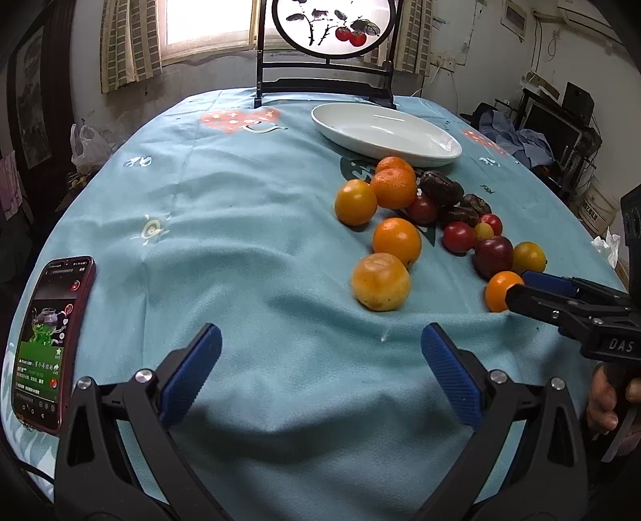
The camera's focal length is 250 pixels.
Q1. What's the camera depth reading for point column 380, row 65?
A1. ~0.834 m

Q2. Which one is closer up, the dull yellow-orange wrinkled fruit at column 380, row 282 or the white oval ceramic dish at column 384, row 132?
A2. The dull yellow-orange wrinkled fruit

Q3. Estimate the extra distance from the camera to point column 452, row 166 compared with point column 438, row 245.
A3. ~0.133 m

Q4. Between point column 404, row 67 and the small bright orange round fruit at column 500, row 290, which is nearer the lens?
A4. The small bright orange round fruit at column 500, row 290

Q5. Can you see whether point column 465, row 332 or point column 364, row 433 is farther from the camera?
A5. Point column 465, row 332

